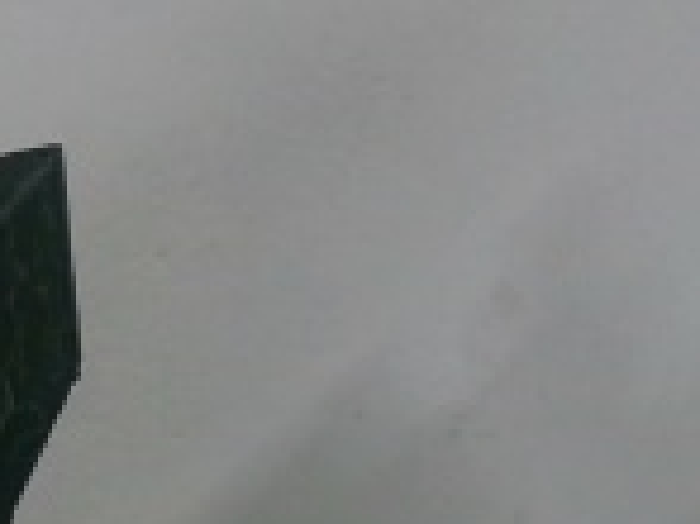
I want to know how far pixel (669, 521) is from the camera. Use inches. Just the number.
5.3

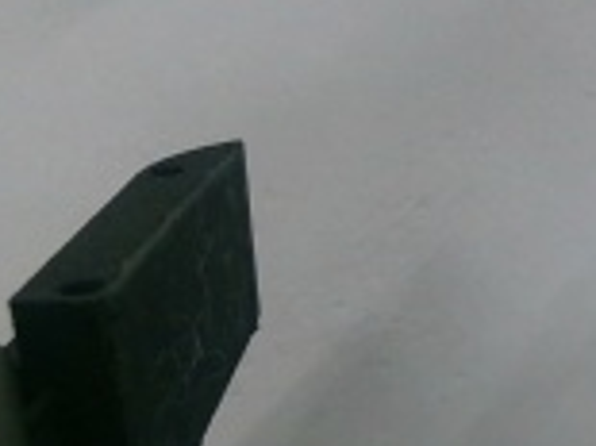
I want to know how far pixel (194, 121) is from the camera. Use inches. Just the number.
6.1

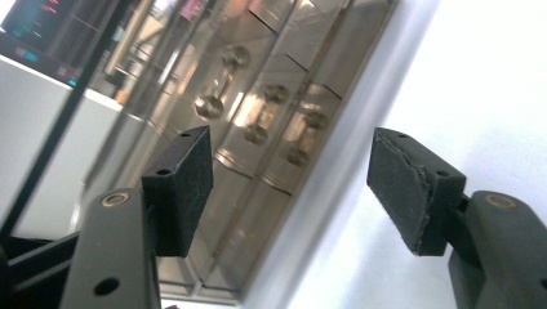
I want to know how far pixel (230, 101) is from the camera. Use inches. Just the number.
5.8

